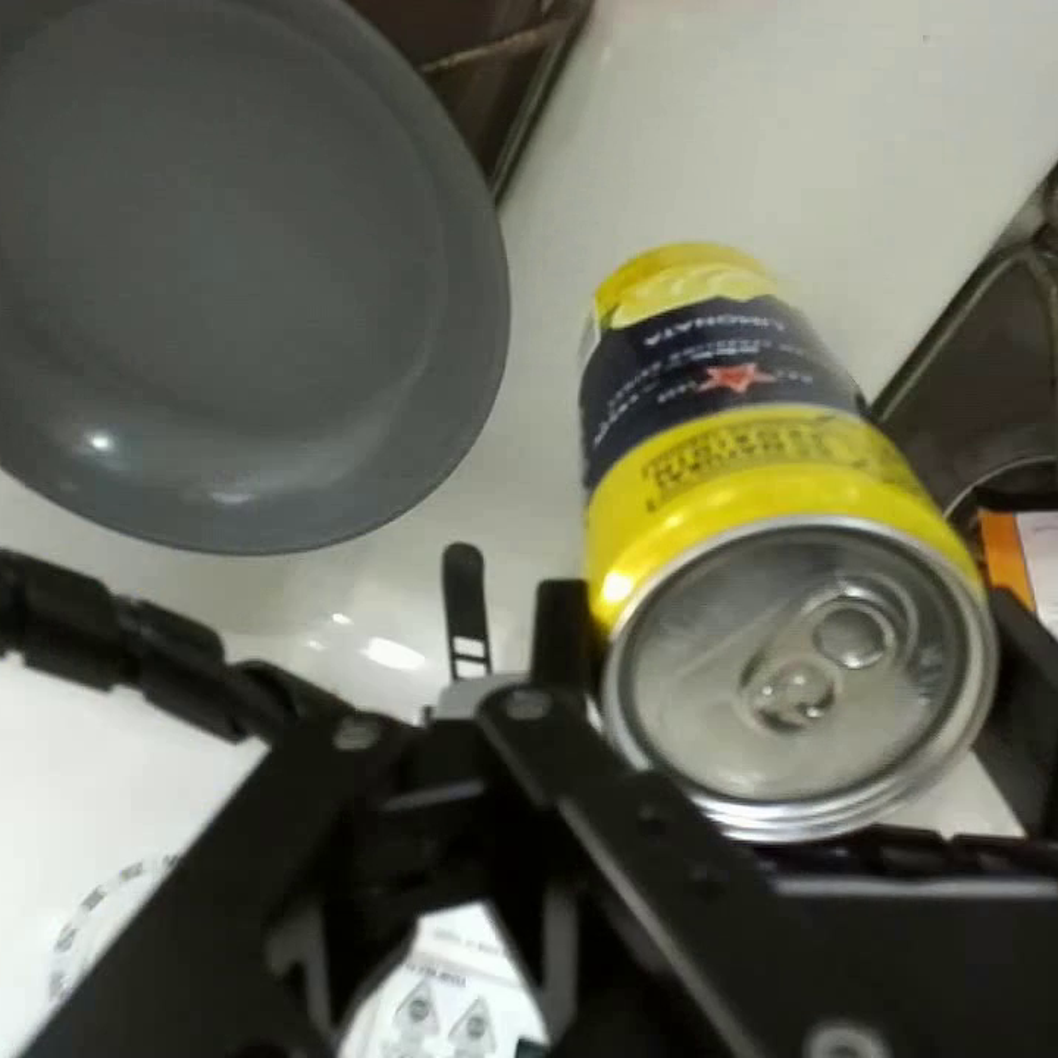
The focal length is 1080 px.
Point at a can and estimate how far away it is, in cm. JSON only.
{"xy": [783, 578], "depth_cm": 14.8}
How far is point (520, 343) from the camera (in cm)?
41.7
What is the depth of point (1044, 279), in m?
0.392
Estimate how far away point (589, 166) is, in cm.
37.6
